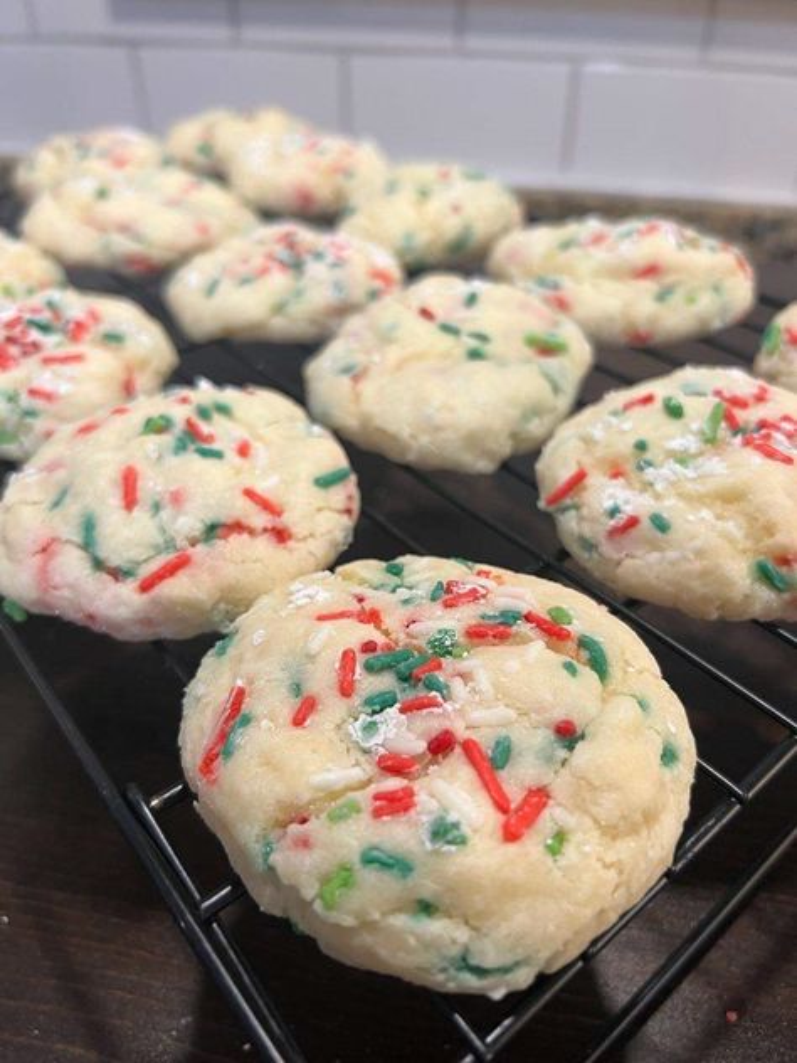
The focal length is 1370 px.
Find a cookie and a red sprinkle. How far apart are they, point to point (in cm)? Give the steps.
Cookie: pixel (438, 769), depth ≈ 16.3 cm
Red sprinkle: pixel (222, 734), depth ≈ 17.3 cm
Gap in the image plane ≈ 2.7 cm
Depth gap = 17.3 - 16.3 = 1.0 cm
Total distance = √(gap in the image plane² + depth gap²) = √(2.7² + 1.0²) = 2.9 cm
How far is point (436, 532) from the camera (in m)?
0.256
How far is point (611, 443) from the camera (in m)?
0.221
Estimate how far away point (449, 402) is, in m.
0.235
